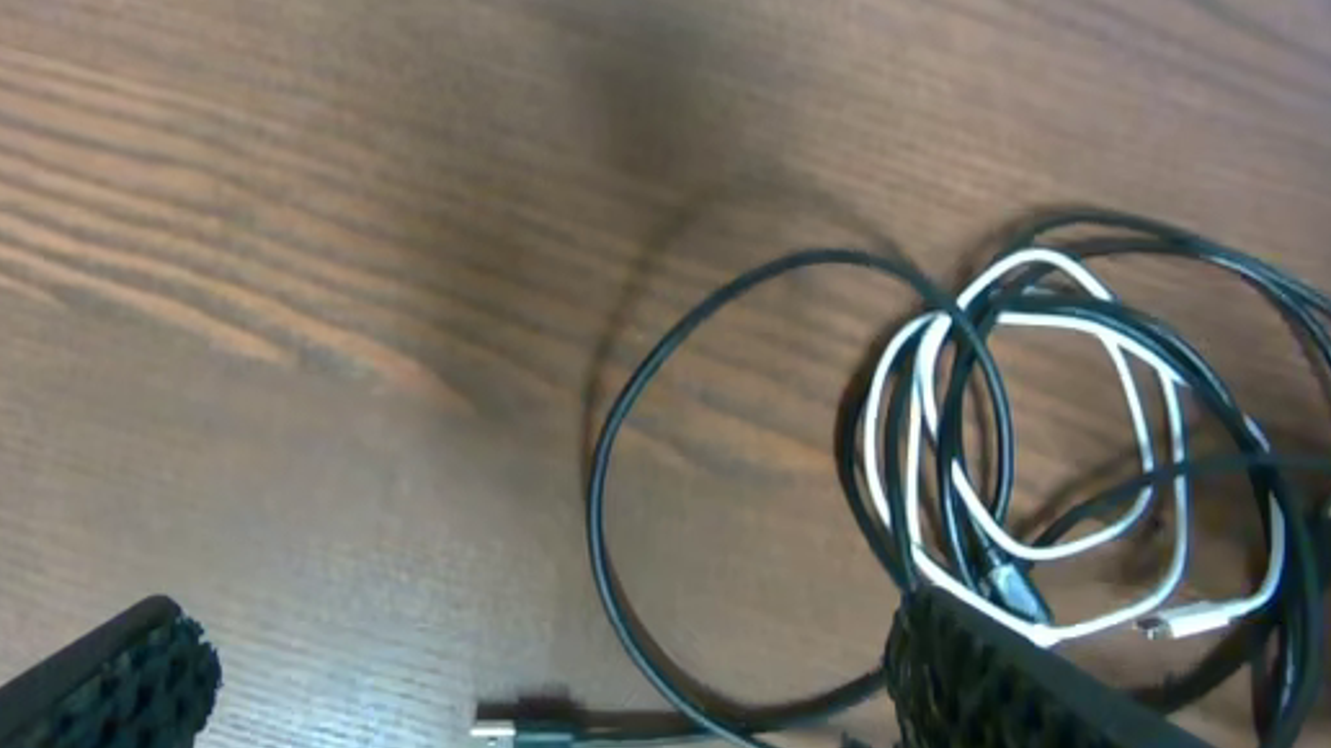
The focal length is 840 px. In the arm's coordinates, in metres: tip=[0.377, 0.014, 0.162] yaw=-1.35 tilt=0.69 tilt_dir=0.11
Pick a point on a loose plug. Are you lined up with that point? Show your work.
Loose plug: at (527, 726)
Where the gripper would land if lowered vertically: (487, 579)
Error right in the image ≈ 0.012 m
Error up in the image ≈ -0.042 m
Image right, in the arm's axes = (cos(yaw), sin(yaw)) = (cos(-1.35), sin(-1.35)) = (0.219, -0.976)
Image up, in the arm's axes = (-sin(yaw), cos(yaw)) = (0.976, 0.219)
Move = error right × image right + error up × image up = 0.012 × (0.219, -0.976) + (-0.042) × (0.976, 0.219) = (-0.038, -0.021) m
Goal = tip + move = (0.377, 0.014) + (-0.038, -0.021) = (0.339, -0.007) m
Distance to move = √((-0.038)² + (-0.021)²) = 0.043 m
Lined up (within 0.02 m)? 0.043 ≥ 0.02, so no
